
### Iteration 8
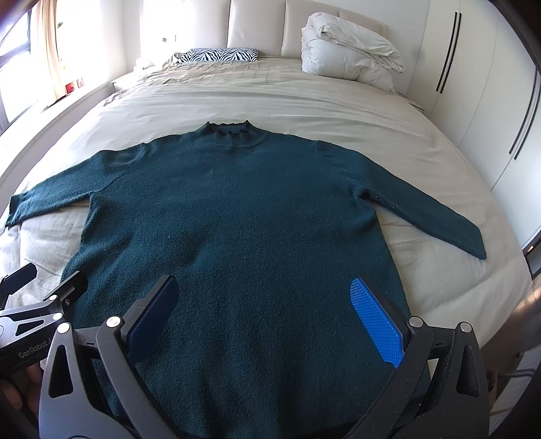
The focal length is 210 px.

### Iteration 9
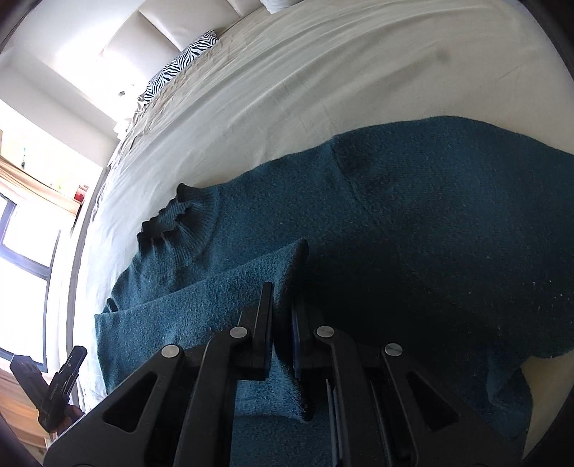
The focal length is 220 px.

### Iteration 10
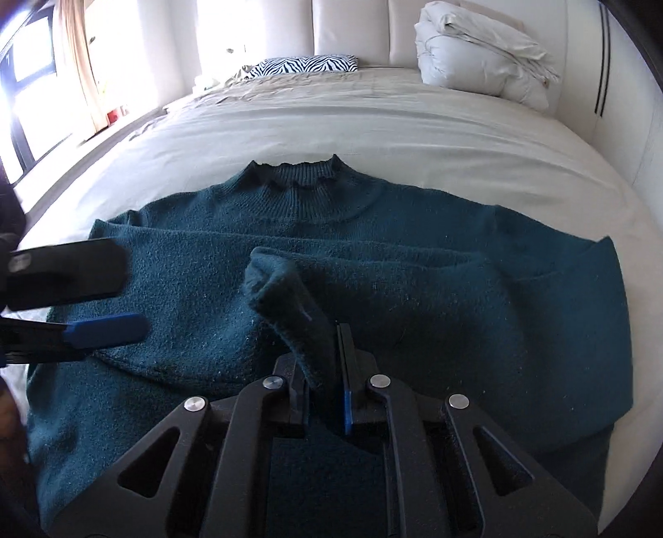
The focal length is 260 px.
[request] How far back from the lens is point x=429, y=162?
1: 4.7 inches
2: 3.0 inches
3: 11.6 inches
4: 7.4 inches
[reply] 3
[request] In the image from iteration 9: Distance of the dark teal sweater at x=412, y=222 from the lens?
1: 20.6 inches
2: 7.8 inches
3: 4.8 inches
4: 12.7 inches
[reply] 3
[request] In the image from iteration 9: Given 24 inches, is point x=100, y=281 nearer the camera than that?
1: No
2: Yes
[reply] 2
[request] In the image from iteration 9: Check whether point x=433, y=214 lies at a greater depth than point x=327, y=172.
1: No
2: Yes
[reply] 1
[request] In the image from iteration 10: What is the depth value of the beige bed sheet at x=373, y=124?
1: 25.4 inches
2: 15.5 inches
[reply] 2
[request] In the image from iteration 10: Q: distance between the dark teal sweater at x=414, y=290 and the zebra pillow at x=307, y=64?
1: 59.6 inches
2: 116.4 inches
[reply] 1
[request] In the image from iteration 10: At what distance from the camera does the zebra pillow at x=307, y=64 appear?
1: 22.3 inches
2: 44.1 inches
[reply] 2
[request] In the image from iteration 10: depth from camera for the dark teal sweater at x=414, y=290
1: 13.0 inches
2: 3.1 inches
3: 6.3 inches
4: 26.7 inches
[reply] 3
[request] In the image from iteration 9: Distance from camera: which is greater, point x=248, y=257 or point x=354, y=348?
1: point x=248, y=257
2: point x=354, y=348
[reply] 1
